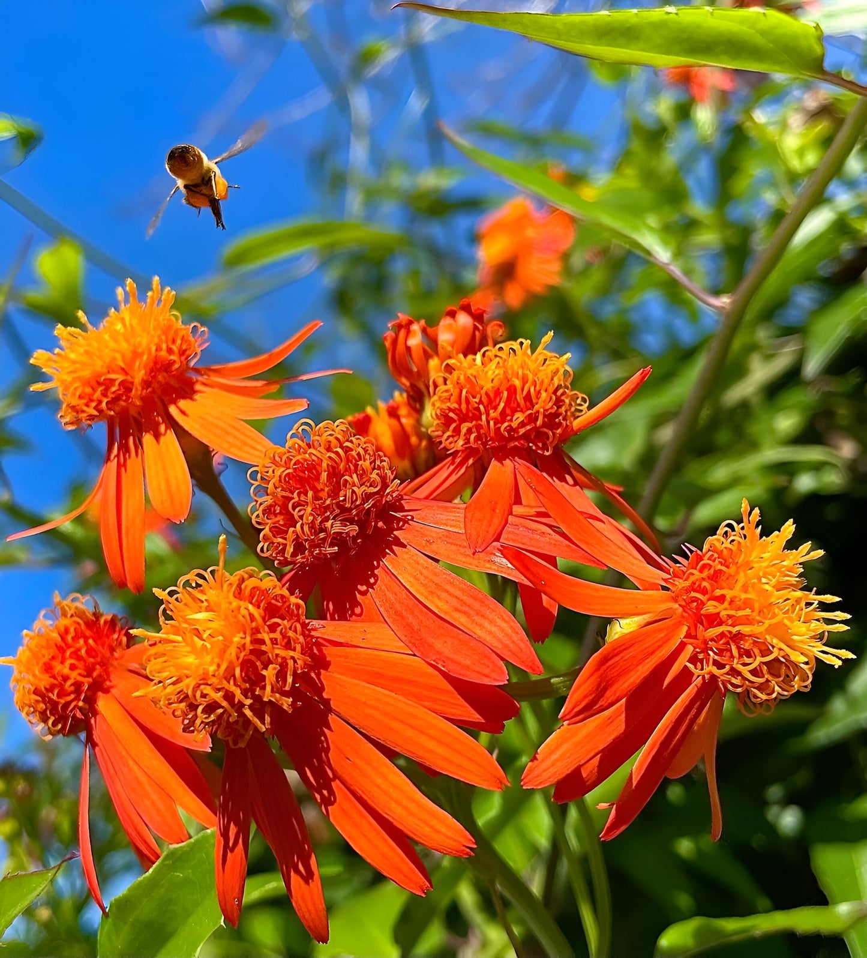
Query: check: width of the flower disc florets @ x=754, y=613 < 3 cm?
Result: yes
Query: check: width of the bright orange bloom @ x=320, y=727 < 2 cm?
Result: no
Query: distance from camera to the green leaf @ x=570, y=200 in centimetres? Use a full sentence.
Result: In this image, the depth of the green leaf @ x=570, y=200 is roughly 16.1 cm.
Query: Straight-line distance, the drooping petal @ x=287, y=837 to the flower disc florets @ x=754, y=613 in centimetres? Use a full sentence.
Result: The drooping petal @ x=287, y=837 and the flower disc florets @ x=754, y=613 are 5.0 cm apart.
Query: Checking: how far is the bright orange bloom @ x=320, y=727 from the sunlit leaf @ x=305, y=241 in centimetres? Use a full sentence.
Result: A string stretched from the bright orange bloom @ x=320, y=727 to the sunlit leaf @ x=305, y=241 would measure 11.2 cm.
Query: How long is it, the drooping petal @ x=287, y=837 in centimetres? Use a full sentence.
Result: Measured along its longest side, the drooping petal @ x=287, y=837 is about 2.1 cm.
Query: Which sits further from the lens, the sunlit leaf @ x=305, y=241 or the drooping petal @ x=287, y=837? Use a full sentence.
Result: Of the drooping petal @ x=287, y=837 and the sunlit leaf @ x=305, y=241, the more distant from the viewpoint is the sunlit leaf.
